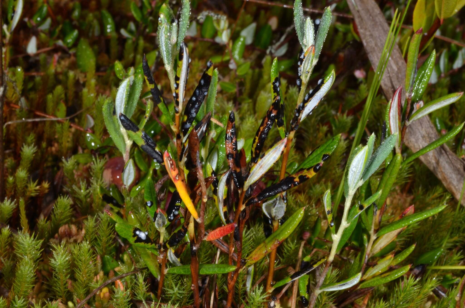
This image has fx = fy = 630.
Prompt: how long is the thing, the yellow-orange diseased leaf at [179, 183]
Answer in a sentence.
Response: The longest visible dimension of the yellow-orange diseased leaf at [179, 183] is 25 millimeters.

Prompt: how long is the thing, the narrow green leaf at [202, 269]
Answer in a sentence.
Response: The longest visible dimension of the narrow green leaf at [202, 269] is 26 millimeters.

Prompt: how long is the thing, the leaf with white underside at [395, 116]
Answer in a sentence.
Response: The longest visible dimension of the leaf with white underside at [395, 116] is 25 millimeters.

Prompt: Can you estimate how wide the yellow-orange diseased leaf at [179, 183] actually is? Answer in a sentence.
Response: The physical width of the yellow-orange diseased leaf at [179, 183] comes out to 3 millimeters.

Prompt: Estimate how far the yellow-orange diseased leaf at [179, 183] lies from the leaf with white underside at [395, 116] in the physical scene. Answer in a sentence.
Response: In the real scene, the leaf with white underside at [395, 116] and the yellow-orange diseased leaf at [179, 183] are separated by 95 millimeters, point to point.

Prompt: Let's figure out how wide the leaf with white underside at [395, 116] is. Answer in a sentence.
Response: The width of the leaf with white underside at [395, 116] is 4 millimeters.

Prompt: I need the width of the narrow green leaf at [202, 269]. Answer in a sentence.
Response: Measured across, the narrow green leaf at [202, 269] comes to 4 millimeters.

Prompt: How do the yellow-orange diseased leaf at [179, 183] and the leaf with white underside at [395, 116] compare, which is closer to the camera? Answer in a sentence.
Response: Between the yellow-orange diseased leaf at [179, 183] and the leaf with white underside at [395, 116], the one closer to the camera is the yellow-orange diseased leaf.

